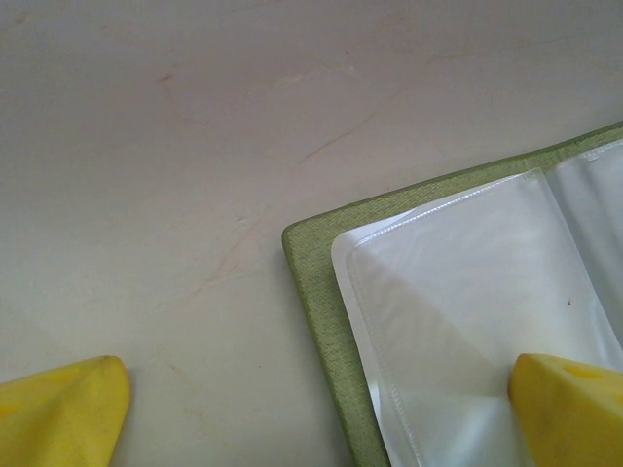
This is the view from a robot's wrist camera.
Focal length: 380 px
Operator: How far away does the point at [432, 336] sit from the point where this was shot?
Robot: ~102 mm.
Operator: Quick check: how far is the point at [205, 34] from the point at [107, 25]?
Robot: ~27 mm.
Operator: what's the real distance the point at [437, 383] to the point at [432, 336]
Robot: ~13 mm.
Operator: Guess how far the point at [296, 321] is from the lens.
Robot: ~103 mm.
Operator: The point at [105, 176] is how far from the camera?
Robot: ~103 mm.
